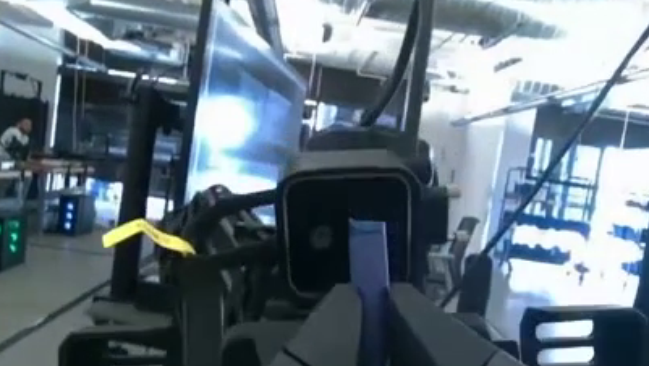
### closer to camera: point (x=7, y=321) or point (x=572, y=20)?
Point (x=7, y=321).

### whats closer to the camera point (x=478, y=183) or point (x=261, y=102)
Point (x=261, y=102).

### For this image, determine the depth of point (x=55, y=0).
5.00 meters.

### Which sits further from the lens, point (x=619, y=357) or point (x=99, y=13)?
Point (x=99, y=13).

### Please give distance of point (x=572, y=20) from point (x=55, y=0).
4.56 meters.

